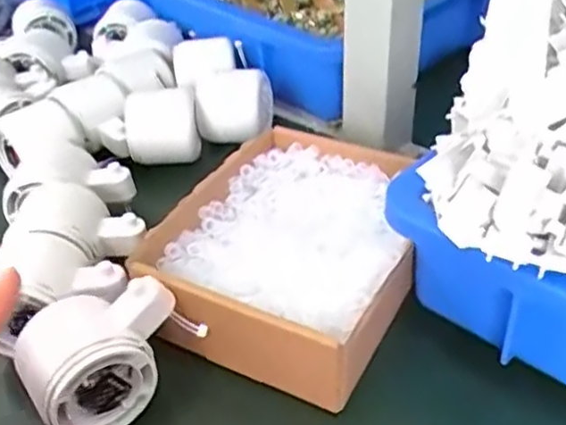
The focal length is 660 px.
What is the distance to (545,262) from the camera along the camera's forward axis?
285 mm

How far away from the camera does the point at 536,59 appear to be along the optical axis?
1.153ft

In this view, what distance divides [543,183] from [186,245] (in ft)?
0.662

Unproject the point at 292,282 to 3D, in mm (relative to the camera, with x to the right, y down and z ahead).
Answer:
(5, 38, 363)

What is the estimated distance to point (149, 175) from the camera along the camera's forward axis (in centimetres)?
52.3

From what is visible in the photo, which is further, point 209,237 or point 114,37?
point 114,37

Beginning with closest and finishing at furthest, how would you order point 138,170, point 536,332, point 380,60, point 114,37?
point 536,332, point 380,60, point 138,170, point 114,37

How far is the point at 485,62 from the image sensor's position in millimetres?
357

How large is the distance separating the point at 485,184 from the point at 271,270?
12.8 cm

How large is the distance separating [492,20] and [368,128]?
16.5 cm

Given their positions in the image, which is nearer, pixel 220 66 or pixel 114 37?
pixel 220 66

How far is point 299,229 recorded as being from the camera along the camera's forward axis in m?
0.417

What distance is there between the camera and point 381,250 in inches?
14.35

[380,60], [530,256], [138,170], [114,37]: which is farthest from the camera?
[114,37]

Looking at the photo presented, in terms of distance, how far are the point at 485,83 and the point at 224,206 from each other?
0.570 ft

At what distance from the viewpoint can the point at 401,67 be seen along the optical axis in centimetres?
47.2

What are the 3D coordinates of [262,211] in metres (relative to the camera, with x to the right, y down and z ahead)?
(-0.014, -0.001, 0.427)

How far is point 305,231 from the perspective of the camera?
0.416 metres

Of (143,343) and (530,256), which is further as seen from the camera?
(143,343)

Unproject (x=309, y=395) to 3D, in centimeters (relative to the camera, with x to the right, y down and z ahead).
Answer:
(1.3, 9.3, 33.4)

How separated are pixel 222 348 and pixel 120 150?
0.733ft

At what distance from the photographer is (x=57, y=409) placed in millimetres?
309

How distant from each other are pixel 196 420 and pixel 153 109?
26.5 centimetres
